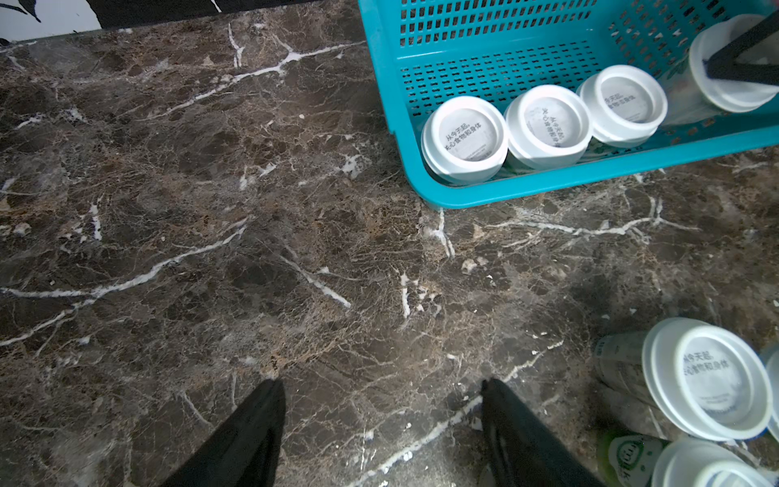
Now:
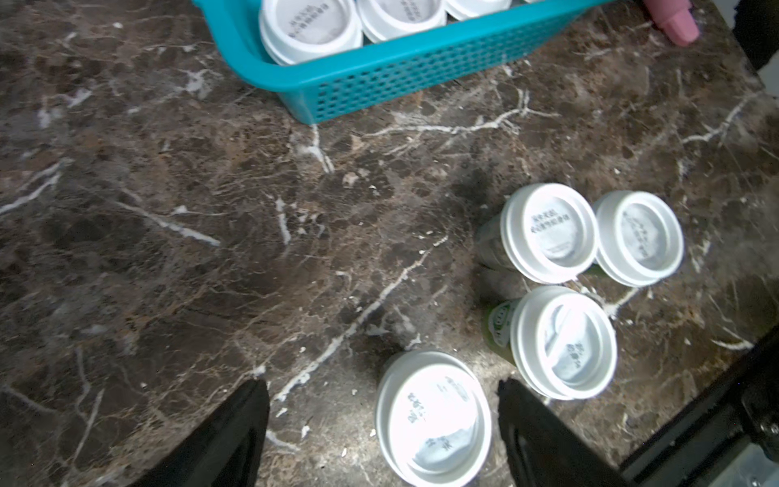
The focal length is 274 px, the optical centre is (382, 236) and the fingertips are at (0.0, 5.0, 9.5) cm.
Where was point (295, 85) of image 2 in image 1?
[461, 205]
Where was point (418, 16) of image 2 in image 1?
[561, 137]
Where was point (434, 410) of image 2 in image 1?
out of view
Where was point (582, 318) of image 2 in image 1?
out of view
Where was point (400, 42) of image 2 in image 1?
[552, 173]
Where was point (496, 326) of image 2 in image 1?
[621, 462]
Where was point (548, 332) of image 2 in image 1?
out of view
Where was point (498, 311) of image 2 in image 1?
[625, 445]
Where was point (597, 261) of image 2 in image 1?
[767, 429]
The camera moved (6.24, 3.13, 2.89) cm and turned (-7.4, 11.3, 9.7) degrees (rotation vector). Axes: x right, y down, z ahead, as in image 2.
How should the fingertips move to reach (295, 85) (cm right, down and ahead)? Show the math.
In image 1: (461, 205)
Lens distortion: small
With the camera's turn undone = (461, 205) rotated by (7.4, -11.3, -9.7) degrees = (397, 162)
Disparity in x = 397 − 295 = 102 px
Pixels from centre = 397 − 382 = 15 px
Depth = (focal length × move right − pixels from centre × move ahead) / disparity = (274 × 6.24 − 15 × 2.89) / 102 = (1709.76 − 43.35) / 102 = 1666.41 / 102 = 16.3 cm
Right of the camera ≈ -5.2 cm
Down from the camera ≈ -8.4 cm
From the fingertips = (right, down, depth) − fingertips = (-5.2, -8.4, 16.3) − (0.0, 5.0, 9.5) = (-5.2, -13.4, 6.8) cm
If I closed now, would that point be between the fingertips? no
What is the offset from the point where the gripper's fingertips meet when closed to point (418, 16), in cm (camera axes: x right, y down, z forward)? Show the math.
In image 1: (561, 137)
Lens distortion: small, but non-square pixels can throw off triangulation
Depth ≈ 21.6 cm
Right of the camera ≈ 2.9 cm
Down from the camera ≈ -16.2 cm
From the fingertips = (right, down, depth) − fingertips = (2.9, -16.2, 21.6) − (0.0, 5.0, 9.5) = (2.9, -21.2, 12.1) cm
If I closed now, would that point be between the fingertips? no
